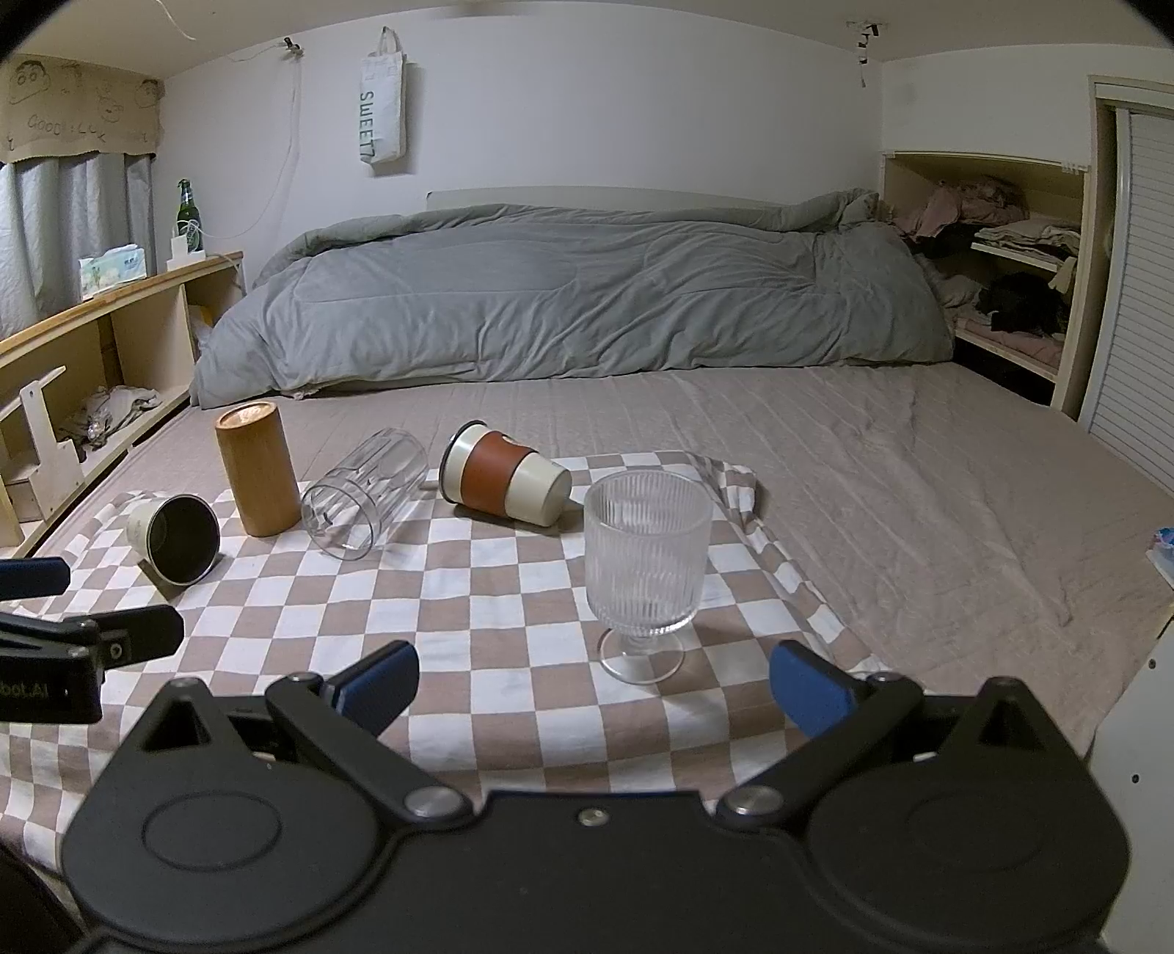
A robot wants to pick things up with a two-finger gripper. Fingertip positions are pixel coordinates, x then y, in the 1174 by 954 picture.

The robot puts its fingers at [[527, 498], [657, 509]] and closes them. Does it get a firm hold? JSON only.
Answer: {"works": false, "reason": "finger_hits_object"}

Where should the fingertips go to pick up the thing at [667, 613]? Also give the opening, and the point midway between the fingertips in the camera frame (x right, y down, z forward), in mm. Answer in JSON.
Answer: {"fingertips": [[571, 538], [717, 537]], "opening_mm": 84, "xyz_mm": [26, 15, 312]}

